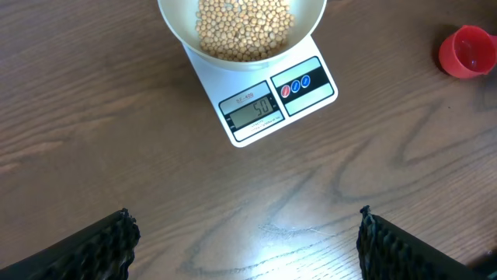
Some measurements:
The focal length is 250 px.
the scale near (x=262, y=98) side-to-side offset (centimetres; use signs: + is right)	+1.5
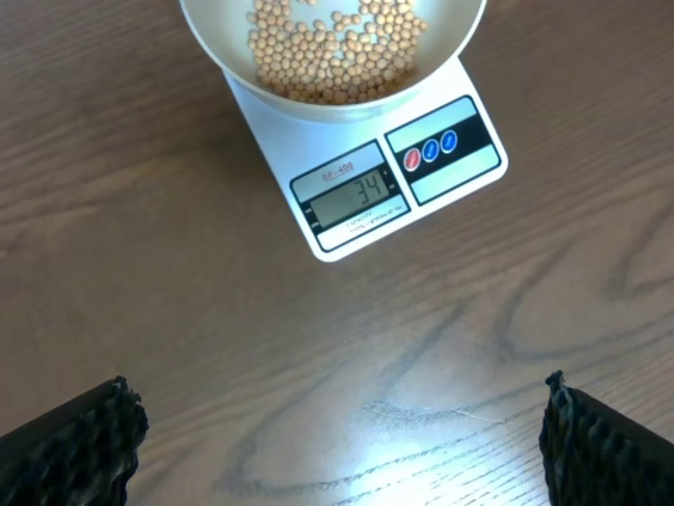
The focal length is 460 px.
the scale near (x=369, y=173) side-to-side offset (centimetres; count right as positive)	+1.5
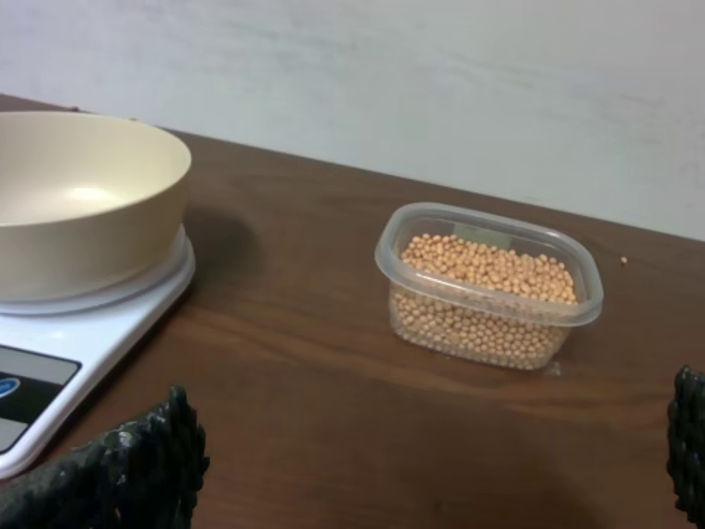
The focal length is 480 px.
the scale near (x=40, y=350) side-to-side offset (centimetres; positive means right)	-21.6
